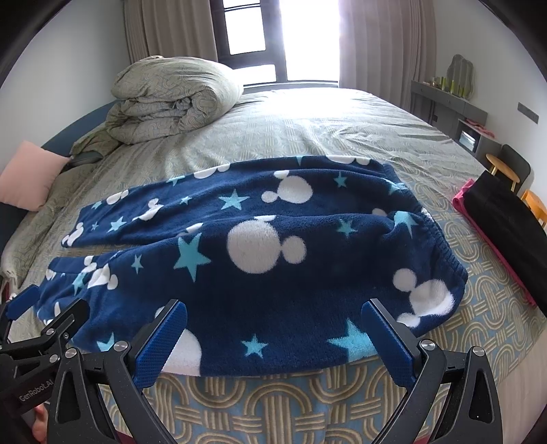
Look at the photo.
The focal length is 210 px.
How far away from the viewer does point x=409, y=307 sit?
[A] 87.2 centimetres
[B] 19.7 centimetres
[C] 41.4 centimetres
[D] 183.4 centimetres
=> [B] 19.7 centimetres
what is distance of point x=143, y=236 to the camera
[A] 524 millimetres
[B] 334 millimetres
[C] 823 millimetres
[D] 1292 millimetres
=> [B] 334 millimetres
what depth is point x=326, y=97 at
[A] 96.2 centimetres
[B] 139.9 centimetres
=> [A] 96.2 centimetres
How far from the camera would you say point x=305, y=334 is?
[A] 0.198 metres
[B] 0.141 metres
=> [A] 0.198 metres
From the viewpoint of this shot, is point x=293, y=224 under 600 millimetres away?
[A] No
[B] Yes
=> [B] Yes
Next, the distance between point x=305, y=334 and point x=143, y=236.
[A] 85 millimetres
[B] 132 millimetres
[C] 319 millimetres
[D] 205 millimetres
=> [C] 319 millimetres
